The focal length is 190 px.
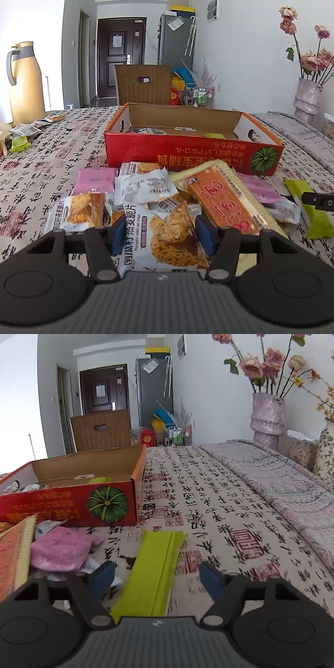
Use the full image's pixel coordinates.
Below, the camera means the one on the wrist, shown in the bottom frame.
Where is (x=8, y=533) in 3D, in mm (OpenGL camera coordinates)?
(-208, -37, -185)

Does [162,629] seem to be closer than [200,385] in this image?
Yes

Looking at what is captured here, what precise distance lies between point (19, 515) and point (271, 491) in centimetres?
45.8

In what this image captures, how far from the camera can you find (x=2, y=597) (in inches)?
4.46

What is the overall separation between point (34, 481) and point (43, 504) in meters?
0.271

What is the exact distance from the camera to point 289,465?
45.4cm

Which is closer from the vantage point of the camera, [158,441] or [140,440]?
[140,440]

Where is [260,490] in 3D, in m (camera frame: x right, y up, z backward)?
(0.182, 0.025, -0.342)

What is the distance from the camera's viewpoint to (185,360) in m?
1.749

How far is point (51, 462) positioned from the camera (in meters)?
0.426

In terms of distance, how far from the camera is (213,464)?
51.0cm

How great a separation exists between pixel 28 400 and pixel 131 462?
2.736 m

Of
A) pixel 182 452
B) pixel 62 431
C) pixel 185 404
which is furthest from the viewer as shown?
pixel 62 431

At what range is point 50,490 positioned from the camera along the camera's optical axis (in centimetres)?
22.6

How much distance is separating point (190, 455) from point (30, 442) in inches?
106.89

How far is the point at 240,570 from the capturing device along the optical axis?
18.7 cm

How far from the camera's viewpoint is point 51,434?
99.44 inches

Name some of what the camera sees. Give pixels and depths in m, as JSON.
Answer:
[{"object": "lime green bar packet", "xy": [155, 572], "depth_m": 0.161}, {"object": "patterned tablecloth", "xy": [235, 519], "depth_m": 0.272}]
